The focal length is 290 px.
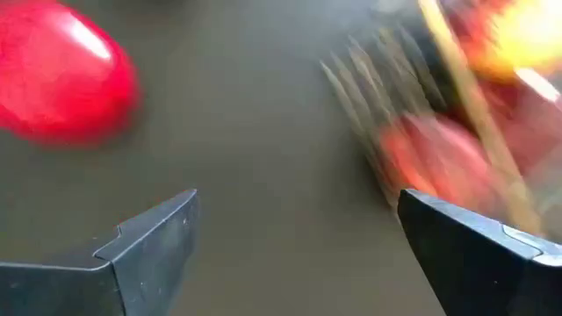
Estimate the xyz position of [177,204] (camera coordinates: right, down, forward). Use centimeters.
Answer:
(-3.3, 1.4, 9.0)

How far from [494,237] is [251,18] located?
0.20m

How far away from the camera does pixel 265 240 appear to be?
8.22 inches

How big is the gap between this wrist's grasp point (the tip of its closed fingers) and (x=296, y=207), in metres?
0.11

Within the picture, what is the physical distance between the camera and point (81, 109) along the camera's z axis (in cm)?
13.7

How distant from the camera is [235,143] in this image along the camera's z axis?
206 mm

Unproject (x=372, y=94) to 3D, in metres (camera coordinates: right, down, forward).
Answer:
(0.077, -0.055, 0.241)

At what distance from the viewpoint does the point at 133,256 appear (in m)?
0.06

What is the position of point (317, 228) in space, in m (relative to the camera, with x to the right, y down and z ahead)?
(0.028, 0.054, 0.221)

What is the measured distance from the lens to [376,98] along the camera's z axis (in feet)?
0.79

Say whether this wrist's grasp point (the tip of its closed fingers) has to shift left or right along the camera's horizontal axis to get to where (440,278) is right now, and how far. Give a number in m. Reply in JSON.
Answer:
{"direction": "right", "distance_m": 0.038}

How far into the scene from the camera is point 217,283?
198 mm

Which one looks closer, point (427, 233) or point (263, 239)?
point (427, 233)

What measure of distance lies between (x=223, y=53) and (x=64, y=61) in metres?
0.10

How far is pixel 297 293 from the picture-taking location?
213 mm

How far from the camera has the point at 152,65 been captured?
7.57 inches

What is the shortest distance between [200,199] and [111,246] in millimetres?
135

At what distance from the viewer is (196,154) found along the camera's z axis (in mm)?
198

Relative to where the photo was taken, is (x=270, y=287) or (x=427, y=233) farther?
(x=270, y=287)

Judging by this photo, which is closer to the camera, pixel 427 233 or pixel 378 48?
pixel 427 233

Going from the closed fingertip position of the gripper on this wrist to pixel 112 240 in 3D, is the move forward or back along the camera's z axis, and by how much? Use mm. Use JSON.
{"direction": "back", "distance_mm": 43}

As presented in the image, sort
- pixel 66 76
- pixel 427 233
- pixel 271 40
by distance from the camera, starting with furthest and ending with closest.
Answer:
1. pixel 271 40
2. pixel 66 76
3. pixel 427 233

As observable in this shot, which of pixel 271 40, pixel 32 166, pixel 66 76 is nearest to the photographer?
pixel 66 76

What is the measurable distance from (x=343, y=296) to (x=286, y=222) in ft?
0.25

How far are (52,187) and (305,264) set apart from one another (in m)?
0.18

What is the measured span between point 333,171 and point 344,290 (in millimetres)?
95

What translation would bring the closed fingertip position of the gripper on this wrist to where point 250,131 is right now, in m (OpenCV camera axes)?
(-0.033, -0.039, 0.100)
